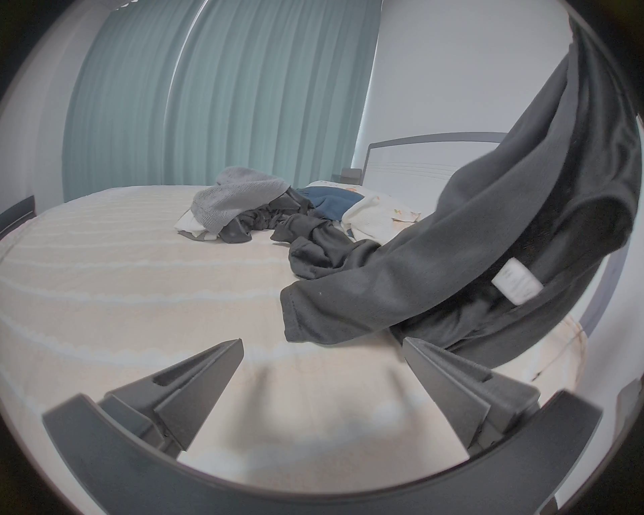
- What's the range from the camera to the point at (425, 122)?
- approx. 66.3 cm
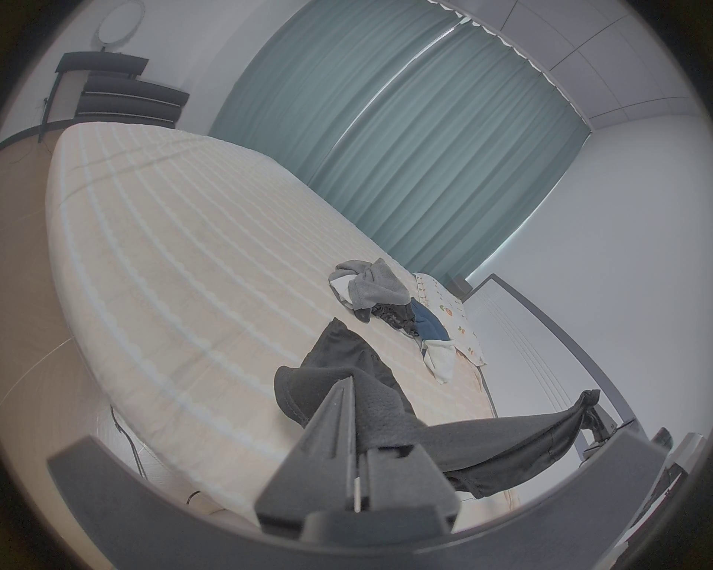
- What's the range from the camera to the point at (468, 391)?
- approx. 64.1 cm
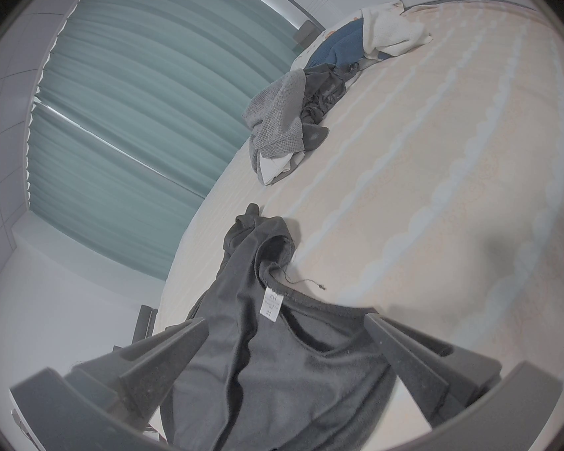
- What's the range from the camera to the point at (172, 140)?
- approx. 124.6 cm
